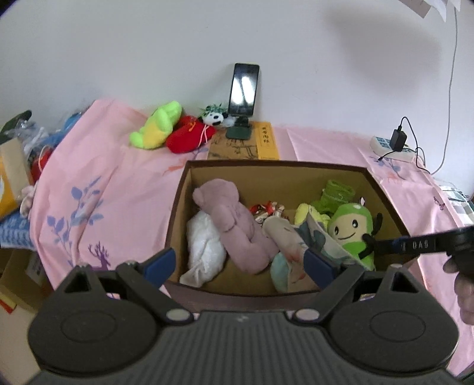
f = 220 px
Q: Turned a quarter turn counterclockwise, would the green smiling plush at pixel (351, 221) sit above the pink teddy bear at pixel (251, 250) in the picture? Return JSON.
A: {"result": "yes"}
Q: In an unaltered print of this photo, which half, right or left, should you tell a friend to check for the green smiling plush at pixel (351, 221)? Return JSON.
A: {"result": "right"}
